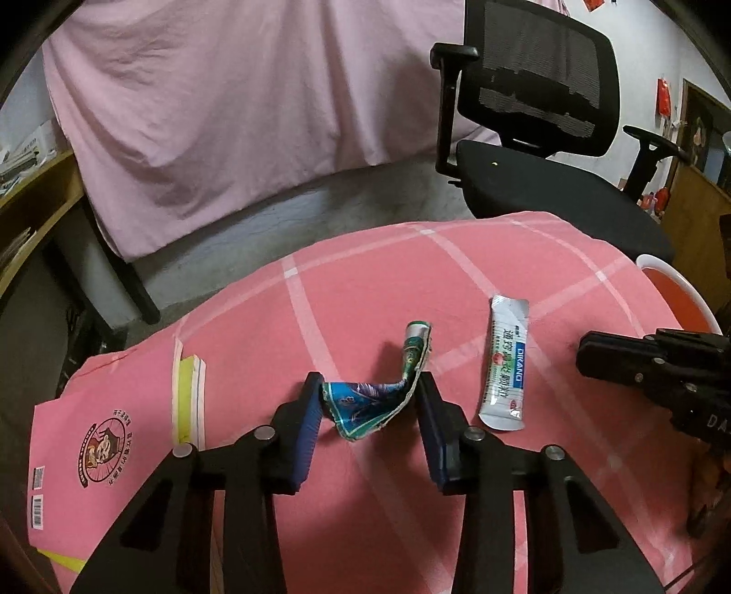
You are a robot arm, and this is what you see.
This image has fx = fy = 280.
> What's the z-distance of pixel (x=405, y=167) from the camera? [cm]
The depth is 86.3 centimetres.
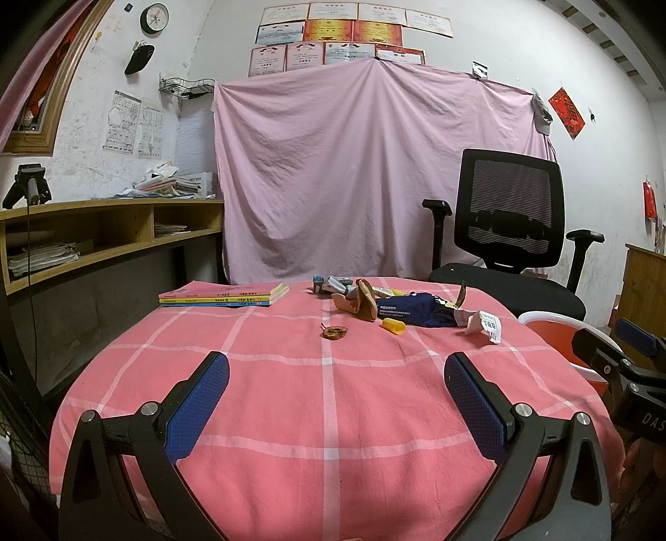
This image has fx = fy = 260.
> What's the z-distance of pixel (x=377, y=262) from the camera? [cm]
The depth is 115.8 centimetres.
